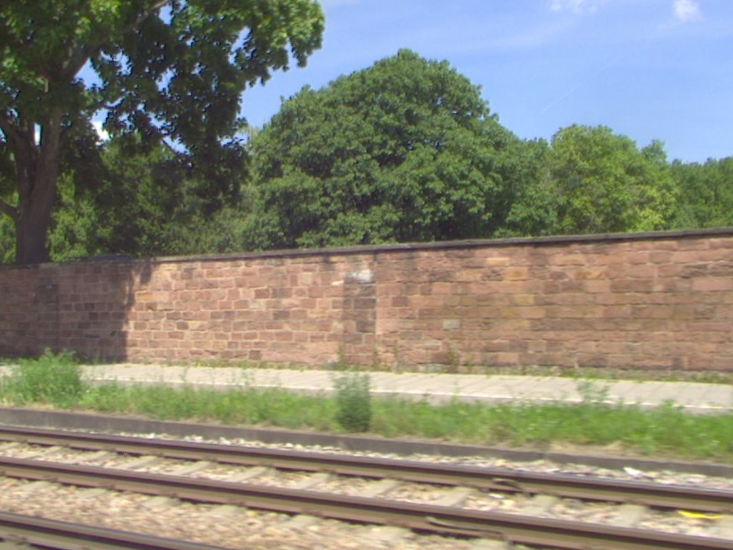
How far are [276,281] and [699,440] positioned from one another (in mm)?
9196

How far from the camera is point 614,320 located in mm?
13626

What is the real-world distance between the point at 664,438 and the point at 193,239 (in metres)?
69.6

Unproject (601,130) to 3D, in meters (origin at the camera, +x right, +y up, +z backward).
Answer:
(18.75, 11.20, -75.87)

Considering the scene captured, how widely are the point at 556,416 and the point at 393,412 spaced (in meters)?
1.63

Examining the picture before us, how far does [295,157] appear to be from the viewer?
57.1 m

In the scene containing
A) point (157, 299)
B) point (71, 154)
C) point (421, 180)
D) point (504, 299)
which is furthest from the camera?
point (421, 180)

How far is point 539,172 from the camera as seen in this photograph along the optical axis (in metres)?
60.3

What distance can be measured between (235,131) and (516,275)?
9811 mm

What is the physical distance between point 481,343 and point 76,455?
7.29 metres

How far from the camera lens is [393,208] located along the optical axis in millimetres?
54468

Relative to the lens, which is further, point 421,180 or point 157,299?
point 421,180

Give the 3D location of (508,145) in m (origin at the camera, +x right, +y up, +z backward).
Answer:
(8.96, 8.02, -59.34)

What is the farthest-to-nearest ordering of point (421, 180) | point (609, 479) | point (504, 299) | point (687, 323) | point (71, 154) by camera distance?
point (421, 180), point (71, 154), point (504, 299), point (687, 323), point (609, 479)

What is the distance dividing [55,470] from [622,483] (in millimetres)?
4763

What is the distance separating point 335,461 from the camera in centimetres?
787

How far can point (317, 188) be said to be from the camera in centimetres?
5574

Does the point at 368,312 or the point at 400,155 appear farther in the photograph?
the point at 400,155

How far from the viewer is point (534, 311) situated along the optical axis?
14.1m

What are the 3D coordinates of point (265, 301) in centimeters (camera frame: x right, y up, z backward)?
(-187, -47, -1603)

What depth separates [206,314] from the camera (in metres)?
16.6

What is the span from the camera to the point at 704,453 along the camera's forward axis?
304 inches

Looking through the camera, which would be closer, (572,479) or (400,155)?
(572,479)
